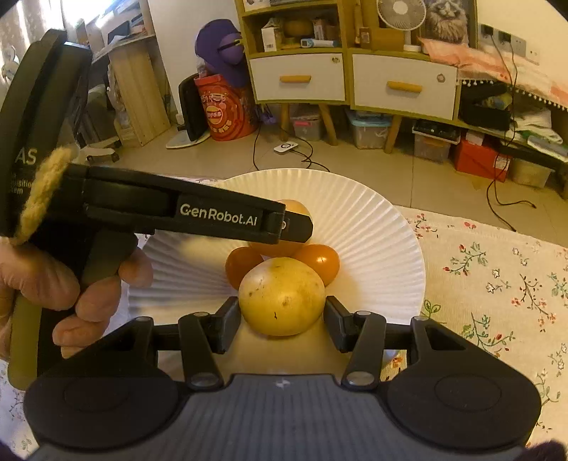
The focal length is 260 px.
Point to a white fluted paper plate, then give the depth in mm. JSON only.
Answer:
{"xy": [373, 230], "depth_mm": 192}

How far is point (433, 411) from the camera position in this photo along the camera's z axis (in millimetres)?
40

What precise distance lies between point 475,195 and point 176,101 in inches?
66.89

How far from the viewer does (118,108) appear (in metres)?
1.249

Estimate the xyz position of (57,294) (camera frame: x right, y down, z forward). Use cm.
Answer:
(-9.4, 2.2, 7.9)

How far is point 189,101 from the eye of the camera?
1.065 metres

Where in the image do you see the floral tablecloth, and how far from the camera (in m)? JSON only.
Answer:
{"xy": [497, 284], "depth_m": 0.163}

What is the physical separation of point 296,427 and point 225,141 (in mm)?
1293

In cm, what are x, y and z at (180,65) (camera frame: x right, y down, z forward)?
(-60.1, -103.8, 122.4)

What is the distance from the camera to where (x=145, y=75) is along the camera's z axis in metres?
1.258

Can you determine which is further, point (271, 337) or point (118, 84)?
point (118, 84)

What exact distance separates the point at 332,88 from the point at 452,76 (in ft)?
1.394

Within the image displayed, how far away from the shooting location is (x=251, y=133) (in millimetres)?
1202

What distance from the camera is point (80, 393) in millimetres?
40

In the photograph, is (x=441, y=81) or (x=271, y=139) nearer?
(x=441, y=81)

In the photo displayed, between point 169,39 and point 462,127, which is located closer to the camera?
point 462,127

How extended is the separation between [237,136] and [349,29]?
72.5 centimetres

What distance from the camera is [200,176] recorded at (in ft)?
3.315

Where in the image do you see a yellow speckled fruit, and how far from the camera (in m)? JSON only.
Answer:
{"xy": [281, 298], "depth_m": 0.117}

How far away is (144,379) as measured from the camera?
51 millimetres
